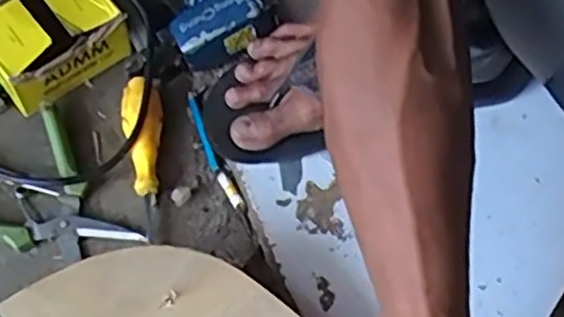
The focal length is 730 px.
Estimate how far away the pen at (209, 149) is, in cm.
62.2
